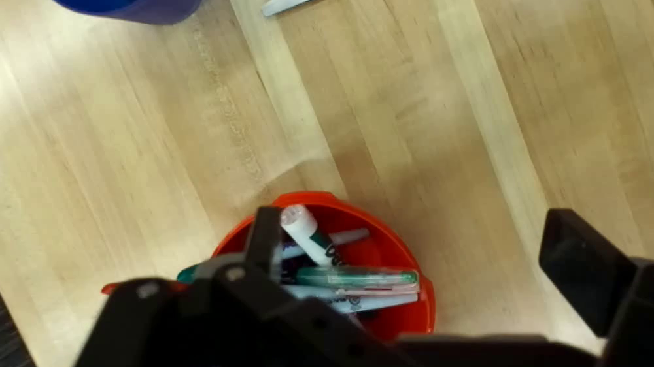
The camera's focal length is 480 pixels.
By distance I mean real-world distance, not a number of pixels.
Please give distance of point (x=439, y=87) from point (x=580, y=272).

8.9 inches.

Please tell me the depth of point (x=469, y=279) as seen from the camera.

14.4 inches.

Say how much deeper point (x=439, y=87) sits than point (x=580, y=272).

8.1 inches.

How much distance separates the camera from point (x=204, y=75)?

13.9 inches.

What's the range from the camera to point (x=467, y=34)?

13.2 inches.

